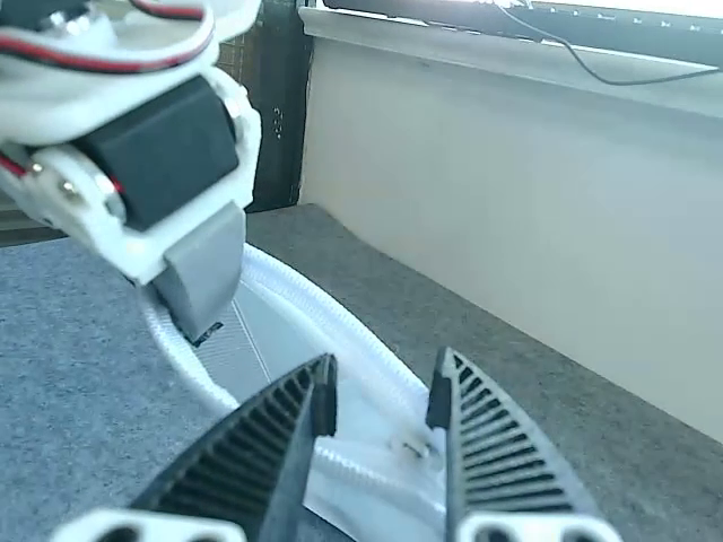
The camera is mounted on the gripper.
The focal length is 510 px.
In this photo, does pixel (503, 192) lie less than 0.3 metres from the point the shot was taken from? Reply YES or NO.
NO
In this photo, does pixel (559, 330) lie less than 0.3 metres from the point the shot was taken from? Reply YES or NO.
NO
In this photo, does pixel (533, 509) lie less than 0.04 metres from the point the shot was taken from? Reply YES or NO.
NO
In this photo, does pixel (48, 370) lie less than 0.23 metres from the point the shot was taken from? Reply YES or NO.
NO
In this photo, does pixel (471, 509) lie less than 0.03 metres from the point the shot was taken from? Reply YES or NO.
NO
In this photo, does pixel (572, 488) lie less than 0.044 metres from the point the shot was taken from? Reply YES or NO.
NO
